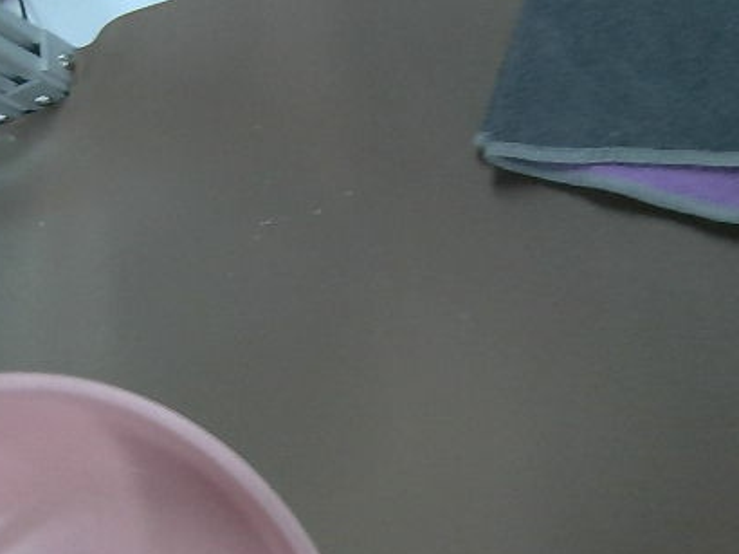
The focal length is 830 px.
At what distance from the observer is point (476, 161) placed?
356 millimetres

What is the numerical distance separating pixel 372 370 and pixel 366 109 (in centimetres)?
11.9

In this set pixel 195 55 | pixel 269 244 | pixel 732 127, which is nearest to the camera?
pixel 732 127

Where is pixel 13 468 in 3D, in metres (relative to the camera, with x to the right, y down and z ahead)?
(-0.080, 0.043, 0.181)

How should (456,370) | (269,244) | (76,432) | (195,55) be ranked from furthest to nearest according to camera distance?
(195,55) > (269,244) > (456,370) > (76,432)

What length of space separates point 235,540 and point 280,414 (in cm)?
18.9

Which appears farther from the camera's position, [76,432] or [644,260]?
[644,260]

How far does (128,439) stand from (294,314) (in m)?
0.201

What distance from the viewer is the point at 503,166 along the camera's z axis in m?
0.342

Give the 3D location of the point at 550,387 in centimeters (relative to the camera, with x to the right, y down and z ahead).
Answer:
(6.9, 4.2, 32.5)

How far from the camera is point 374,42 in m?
0.388

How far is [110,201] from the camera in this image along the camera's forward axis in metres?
0.434

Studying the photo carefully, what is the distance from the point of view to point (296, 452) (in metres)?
0.362

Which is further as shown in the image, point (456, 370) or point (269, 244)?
point (269, 244)

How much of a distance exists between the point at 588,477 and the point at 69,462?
0.199 metres

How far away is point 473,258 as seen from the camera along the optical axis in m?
0.348

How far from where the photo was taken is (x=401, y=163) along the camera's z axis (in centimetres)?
37.0

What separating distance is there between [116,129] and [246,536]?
0.314 metres

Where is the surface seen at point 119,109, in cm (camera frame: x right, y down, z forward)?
(-13.5, -9.1, 44.1)

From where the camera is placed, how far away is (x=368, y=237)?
369mm

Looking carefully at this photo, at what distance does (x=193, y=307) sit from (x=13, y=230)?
13.9cm

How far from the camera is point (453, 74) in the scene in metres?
0.368

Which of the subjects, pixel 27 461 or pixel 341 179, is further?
pixel 341 179
